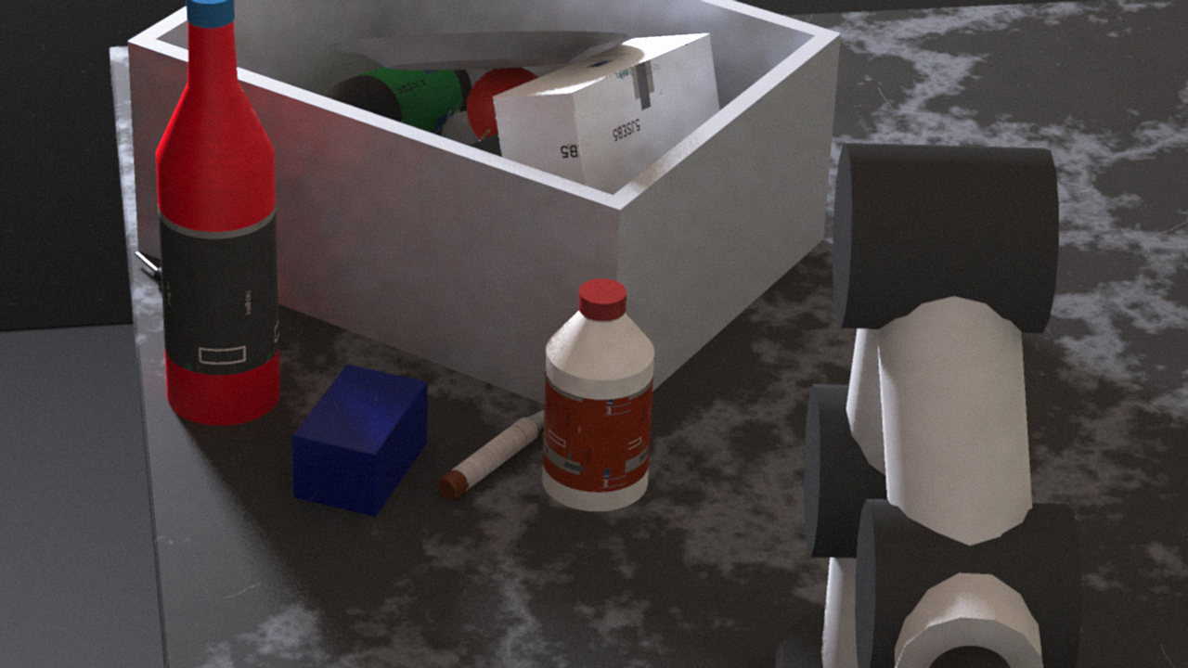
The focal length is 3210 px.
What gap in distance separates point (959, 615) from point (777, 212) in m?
0.705

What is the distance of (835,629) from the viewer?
72.96 inches

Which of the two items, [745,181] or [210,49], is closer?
[210,49]

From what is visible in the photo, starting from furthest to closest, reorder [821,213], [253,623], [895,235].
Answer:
[821,213], [253,623], [895,235]

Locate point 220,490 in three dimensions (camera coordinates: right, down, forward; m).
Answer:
(-0.241, 0.101, 2.070)

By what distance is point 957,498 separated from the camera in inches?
64.76

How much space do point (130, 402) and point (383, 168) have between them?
5.116ft

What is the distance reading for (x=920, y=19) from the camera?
266.5 cm

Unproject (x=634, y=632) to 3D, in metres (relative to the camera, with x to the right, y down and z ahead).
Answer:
(0.025, 0.182, 1.960)

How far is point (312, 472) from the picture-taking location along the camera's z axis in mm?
2048

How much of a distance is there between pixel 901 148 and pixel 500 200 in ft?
1.632

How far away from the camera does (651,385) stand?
6.695 ft

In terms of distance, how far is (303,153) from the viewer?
2181mm

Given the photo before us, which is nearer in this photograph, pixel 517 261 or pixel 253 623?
pixel 253 623

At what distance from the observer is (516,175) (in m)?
2.086

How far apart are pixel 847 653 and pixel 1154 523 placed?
31.7 cm

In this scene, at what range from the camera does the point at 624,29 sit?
235.5cm
